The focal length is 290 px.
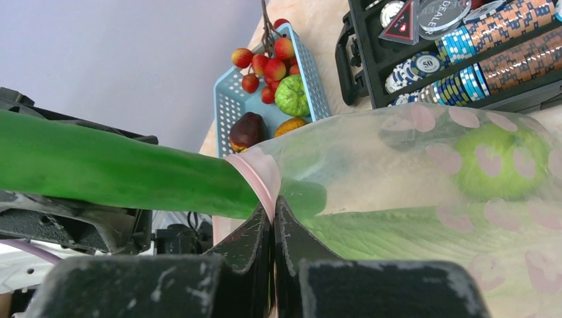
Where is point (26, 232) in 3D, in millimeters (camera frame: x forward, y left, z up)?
(149, 134, -38)

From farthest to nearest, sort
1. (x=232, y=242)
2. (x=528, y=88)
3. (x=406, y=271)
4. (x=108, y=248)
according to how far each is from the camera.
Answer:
(x=528, y=88) > (x=108, y=248) > (x=232, y=242) > (x=406, y=271)

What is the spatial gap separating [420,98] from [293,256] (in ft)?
1.041

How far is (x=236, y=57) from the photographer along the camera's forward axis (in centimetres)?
52.4

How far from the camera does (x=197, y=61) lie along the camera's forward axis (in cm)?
71.4

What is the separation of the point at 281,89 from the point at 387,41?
0.174 meters

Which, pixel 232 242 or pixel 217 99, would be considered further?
pixel 217 99

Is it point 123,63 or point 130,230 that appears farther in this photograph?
point 123,63

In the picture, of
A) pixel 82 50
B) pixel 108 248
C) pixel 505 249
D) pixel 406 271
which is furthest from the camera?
pixel 82 50

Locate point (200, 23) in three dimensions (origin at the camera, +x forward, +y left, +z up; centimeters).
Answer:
(68.8, 19.5, 33.2)

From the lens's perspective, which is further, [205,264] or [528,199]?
[528,199]

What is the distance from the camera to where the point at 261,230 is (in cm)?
9.5

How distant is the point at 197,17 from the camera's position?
680 millimetres

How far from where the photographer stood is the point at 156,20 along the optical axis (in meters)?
0.626

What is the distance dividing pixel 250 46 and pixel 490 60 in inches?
21.23

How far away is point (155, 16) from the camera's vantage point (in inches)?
24.49

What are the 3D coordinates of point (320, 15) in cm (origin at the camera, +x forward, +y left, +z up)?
(57.6, -7.9, 29.4)

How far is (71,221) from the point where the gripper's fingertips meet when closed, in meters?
0.105

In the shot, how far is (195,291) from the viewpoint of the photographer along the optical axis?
0.031m

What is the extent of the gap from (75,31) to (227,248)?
2.165ft

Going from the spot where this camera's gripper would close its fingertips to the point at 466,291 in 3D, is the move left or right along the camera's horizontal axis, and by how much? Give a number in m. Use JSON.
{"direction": "right", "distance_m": 0.025}

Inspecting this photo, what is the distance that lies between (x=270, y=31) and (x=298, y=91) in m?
0.135

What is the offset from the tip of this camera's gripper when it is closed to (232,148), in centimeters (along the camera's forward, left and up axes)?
(40.0, 8.8, 4.4)

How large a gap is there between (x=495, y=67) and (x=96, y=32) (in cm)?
66.8

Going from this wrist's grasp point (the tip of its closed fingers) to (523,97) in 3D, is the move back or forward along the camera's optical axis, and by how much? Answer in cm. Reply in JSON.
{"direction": "forward", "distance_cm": 12.8}

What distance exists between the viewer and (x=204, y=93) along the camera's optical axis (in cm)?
75.5

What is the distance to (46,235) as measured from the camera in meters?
0.152
